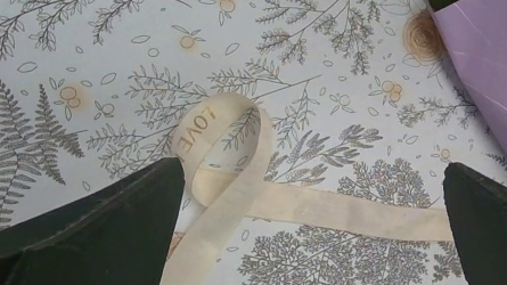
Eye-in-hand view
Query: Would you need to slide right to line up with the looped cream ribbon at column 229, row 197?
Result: No
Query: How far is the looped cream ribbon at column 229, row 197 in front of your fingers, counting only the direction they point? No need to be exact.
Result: 6 centimeters
